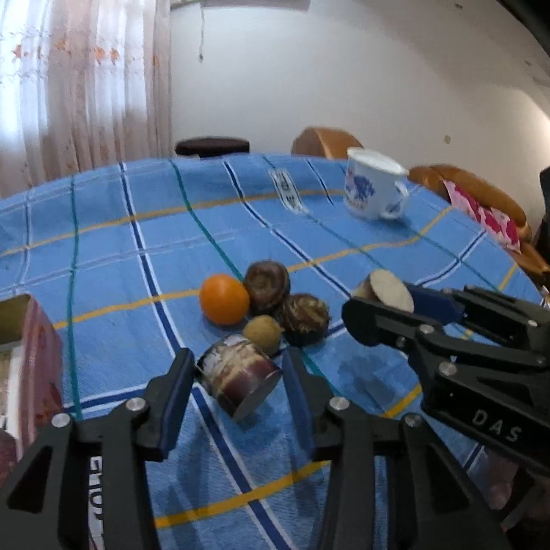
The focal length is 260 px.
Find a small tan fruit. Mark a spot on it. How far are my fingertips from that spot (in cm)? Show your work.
Where the fingertips would meet: pixel (237, 356), depth ≈ 13.1 cm
Small tan fruit: pixel (262, 334), depth ≈ 16.1 cm
Forward = object depth - fingertip depth = 16.1 - 13.1 = 3.0 cm
Right of the fingertips ≈ 1.6 cm
Down from the fingertips ≈ -0.7 cm
Distance = √(forward² + right² + down²) = √(3.0² + 1.6² + (-0.7)²) = 3.5 cm
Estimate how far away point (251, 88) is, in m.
1.826
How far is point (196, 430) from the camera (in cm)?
12.8
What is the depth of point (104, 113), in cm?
117.1
